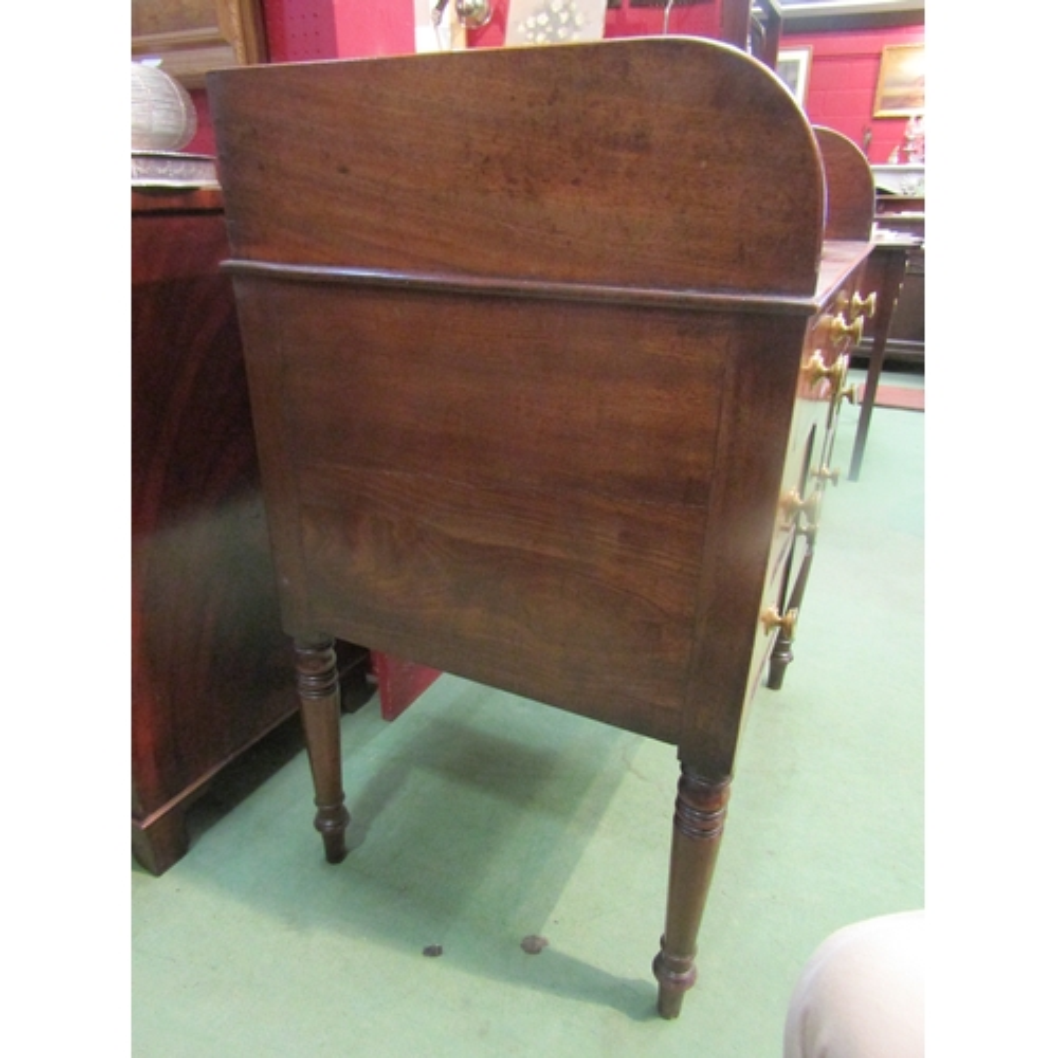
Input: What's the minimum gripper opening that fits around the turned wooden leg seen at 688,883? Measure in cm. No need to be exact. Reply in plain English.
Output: Edge to edge, the turned wooden leg seen at 688,883 spans 5 cm.
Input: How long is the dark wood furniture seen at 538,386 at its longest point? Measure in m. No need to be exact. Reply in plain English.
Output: Judging from the image, the dark wood furniture seen at 538,386 is about 1.11 m long.
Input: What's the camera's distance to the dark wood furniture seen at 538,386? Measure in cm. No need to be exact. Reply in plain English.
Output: The dark wood furniture seen at 538,386 is at a depth of 115 cm.
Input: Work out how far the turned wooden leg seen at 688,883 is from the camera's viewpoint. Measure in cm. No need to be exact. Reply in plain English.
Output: The depth of the turned wooden leg seen at 688,883 is 131 cm.
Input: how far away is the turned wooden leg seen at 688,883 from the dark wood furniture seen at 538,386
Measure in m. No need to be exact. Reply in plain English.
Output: Measured in 3D, the distance from the dark wood furniture seen at 538,386 to the turned wooden leg seen at 688,883 is 0.66 m.
